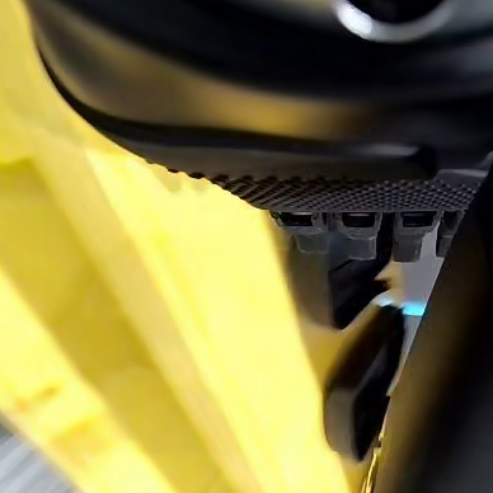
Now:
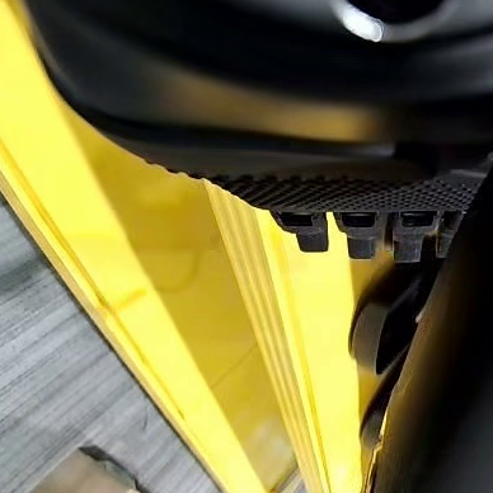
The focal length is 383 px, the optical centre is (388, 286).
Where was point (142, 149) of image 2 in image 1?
on the gripper
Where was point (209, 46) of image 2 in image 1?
on the gripper
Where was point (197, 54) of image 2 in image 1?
on the gripper
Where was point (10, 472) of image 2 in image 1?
out of view
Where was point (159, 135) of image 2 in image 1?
on the gripper
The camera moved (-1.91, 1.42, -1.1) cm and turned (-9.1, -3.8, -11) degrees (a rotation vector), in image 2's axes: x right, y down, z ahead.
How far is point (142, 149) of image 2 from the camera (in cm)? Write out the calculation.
Same point in image 1: it moves with the camera, so can't triangulate
Depth by eye ~ 6.8 cm
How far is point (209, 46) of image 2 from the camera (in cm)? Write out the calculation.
Same point in image 1: it moves with the camera, so can't triangulate
Depth by eye ~ 5.2 cm
